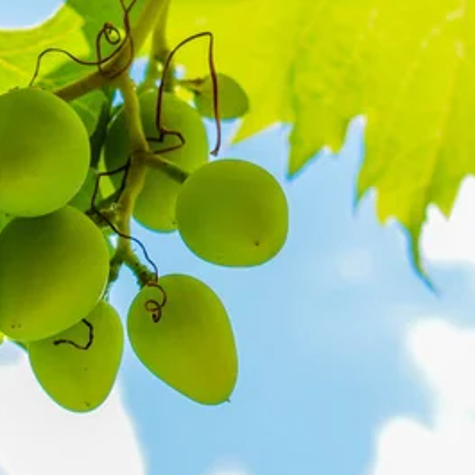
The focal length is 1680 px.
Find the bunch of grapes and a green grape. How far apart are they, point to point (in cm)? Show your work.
Bunch of grapes: at (52, 248), depth ≈ 24.3 cm
Green grape: at (183, 156), depth ≈ 28.1 cm
Offset in the image plane ≈ 2.3 cm
Depth offset = 28.1 - 24.3 = 3.8 cm
Total distance = √(offset in the image plane² + depth offset²) = √(2.3² + 3.8²) = 4.4 cm
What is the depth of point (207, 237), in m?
0.252
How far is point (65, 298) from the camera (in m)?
0.243
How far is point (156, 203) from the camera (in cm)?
27.6
